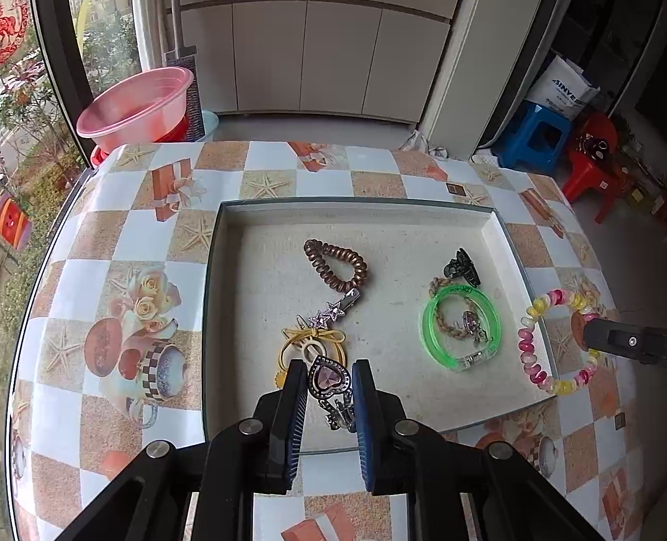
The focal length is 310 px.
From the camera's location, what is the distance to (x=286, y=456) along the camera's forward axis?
2.60 inches

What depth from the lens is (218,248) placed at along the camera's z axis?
0.247 metres

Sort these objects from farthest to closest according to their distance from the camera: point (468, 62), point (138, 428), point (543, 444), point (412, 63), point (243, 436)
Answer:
point (412, 63) > point (468, 62) > point (543, 444) > point (138, 428) > point (243, 436)

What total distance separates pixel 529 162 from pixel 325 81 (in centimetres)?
110.3

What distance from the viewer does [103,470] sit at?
5.79 inches

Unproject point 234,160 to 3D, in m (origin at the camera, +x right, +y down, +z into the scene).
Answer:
(-0.120, -0.136, 0.344)

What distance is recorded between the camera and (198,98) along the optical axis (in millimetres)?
1007

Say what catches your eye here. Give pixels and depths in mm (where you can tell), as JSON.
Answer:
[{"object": "purple heart pendant", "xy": [326, 377], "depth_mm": 123}, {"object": "green bangle", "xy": [460, 327]}, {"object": "star clip", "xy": [333, 309], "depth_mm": 240}, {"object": "yellow hair tie", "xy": [309, 348]}, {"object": "brown spiral hair tie", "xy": [336, 265]}, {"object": "shallow white tray", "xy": [228, 298], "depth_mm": 245}]

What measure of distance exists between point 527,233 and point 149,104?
1.131 meters

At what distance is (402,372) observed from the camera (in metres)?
0.228

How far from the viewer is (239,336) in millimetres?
230

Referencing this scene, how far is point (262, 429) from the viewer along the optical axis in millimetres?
73

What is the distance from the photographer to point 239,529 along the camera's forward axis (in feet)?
0.130

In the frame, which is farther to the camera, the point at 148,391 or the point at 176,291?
the point at 176,291

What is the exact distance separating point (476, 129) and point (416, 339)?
133.6 centimetres

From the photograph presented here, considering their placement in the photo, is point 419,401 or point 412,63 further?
point 412,63

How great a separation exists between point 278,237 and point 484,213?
0.222 metres

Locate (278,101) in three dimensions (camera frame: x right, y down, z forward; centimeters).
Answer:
(-24.5, -77.3, 122.7)
